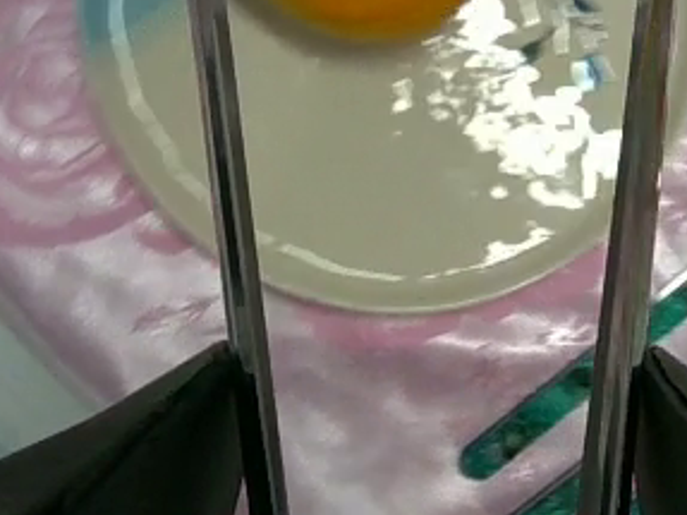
<question>How far away from the viewer does pixel 73,267 sit? Answer in centimeters.</question>
<answer>About 31.8 cm.</answer>
<question>Check: pixel 293,458 nearer than 20 cm to camera?</question>
<answer>No.</answer>
<question>Let me check the distance from pixel 293,458 to pixel 336,29. Answer in centimeters.</question>
<answer>About 14.2 cm.</answer>
